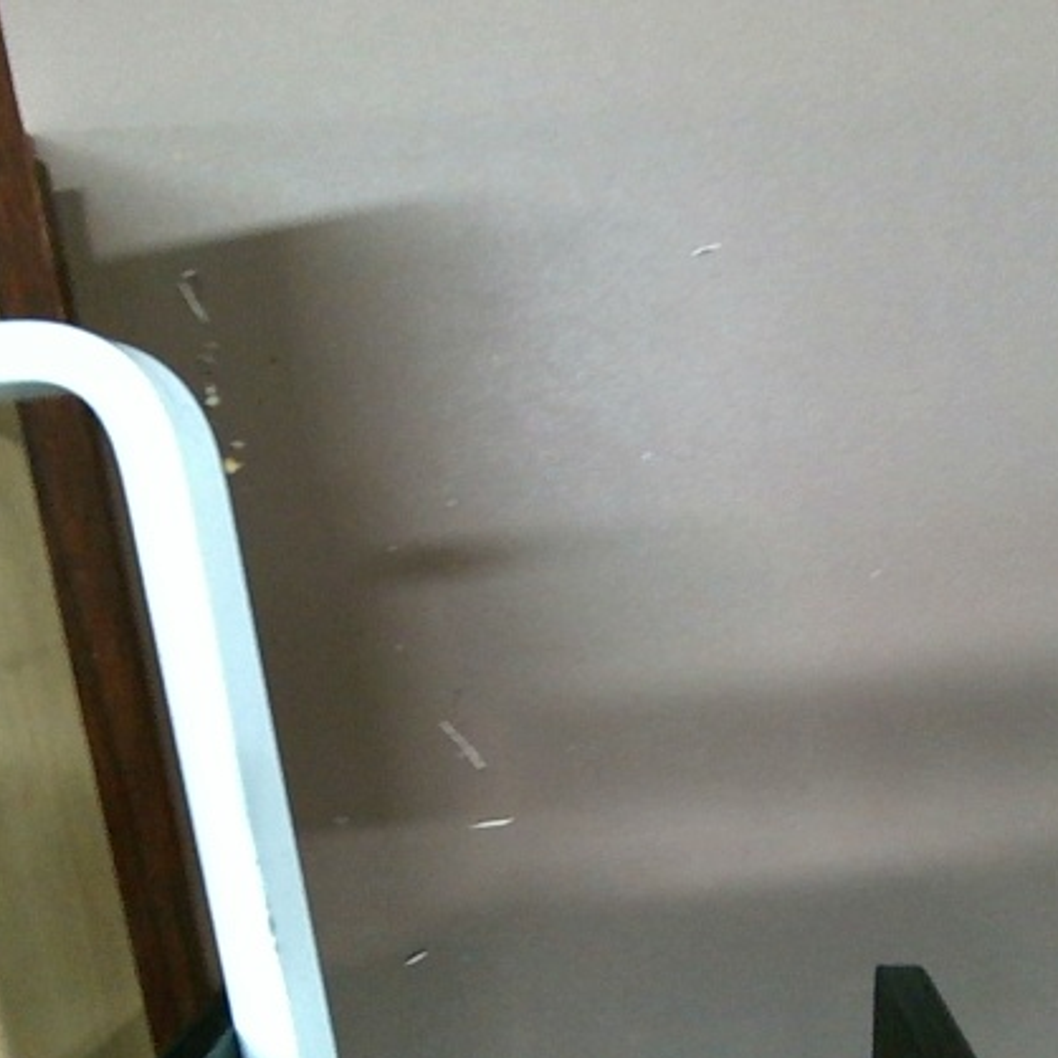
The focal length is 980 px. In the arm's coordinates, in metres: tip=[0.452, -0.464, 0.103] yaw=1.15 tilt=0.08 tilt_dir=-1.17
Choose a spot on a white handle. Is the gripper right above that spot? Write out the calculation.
White handle: at (1, 360)
Going straight down, the gripper lands at: (633, 783)
Error right in the image ≈ -0.067 m
Error up in the image ≈ 0.101 m
Image right, in the arm's axes = (cos(yaw), sin(yaw)) = (cos(1.15), sin(1.15)) = (0.408, 0.913)
Image up, in the arm's axes = (-sin(yaw), cos(yaw)) = (-0.913, 0.408)
Move = error right × image right + error up × image up = -0.067 × (0.408, 0.913) + 0.101 × (-0.913, 0.408) = (-0.120, -0.020) m
New position = tip + move = (0.452, -0.464) + (-0.120, -0.020) = (0.332, -0.484) m
Distance to move = √((-0.120)² + (-0.020)²) = 0.122 m
Lined up (within 0.02 m)? 0.122 ≥ 0.02, so no
